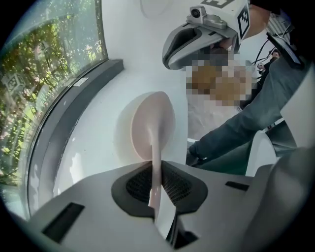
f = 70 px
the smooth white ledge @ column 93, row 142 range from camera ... 0.128m
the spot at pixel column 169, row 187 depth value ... 0.083m
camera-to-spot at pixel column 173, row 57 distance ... 0.091m
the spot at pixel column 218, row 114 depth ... 0.861m
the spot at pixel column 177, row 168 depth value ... 0.078m
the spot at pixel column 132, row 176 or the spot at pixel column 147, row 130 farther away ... the spot at pixel column 147, row 130
